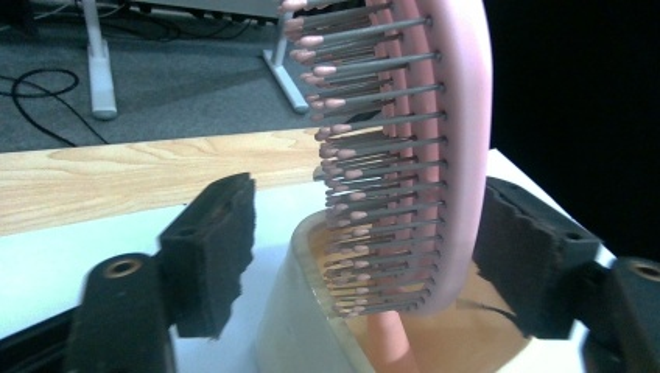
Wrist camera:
Can you tell me whether the spot at <266, 171> or the spot at <508, 292> is closer to the camera? Answer: The spot at <508, 292>, by the look of it.
Which is farther from the spot the photo was taken from, the spot at <318, 353> or the spot at <262, 120>? Answer: The spot at <262, 120> is the farther one.
Any idea how far the spot at <182, 289> is from the spot at <508, 292>? Roughly is fine. Answer: 76 mm
Determine whether the spot at <131, 90> is positioned farther from the camera than the spot at <167, 162>. Answer: yes
Looking at this photo, what's the depth of the spot at <182, 289>? Roughly is fine. Answer: I'd say 68 mm.
need distance the spot at <318, 353> to the spot at <266, 171>
Roughly is fine. Answer: I'd say 231 mm.
